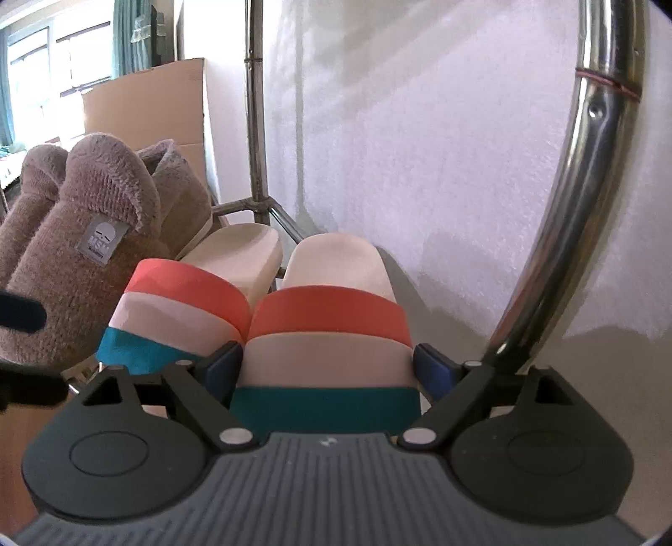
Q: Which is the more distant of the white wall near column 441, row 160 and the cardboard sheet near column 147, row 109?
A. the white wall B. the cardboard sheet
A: B
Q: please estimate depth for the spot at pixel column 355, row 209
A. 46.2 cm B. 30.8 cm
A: B
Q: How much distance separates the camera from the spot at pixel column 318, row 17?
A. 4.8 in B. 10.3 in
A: B
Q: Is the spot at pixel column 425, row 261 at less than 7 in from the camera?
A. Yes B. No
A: B
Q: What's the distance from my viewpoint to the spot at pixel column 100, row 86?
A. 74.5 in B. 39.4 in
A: B
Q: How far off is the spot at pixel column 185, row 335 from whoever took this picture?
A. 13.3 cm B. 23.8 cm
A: A
